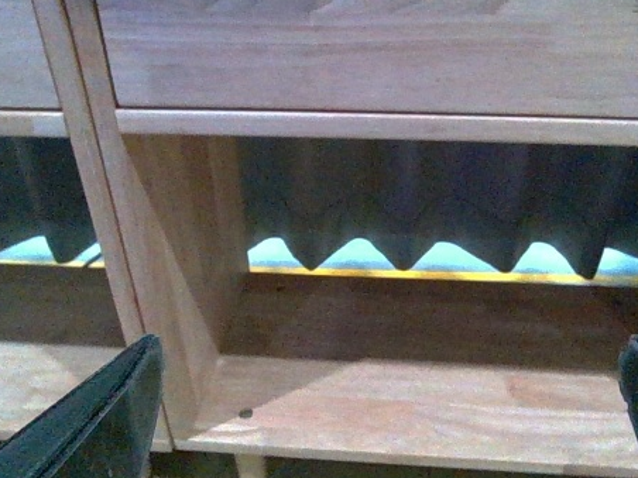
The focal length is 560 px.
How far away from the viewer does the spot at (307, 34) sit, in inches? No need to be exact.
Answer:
I'd estimate 14 inches.
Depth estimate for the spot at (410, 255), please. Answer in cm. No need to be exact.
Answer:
I'd say 82 centimetres.
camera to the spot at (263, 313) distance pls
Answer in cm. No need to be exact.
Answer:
Its depth is about 78 centimetres.
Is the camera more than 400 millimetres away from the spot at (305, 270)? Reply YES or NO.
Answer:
YES
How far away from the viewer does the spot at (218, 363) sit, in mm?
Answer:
I'd say 680 millimetres.
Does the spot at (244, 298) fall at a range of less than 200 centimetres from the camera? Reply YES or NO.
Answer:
YES
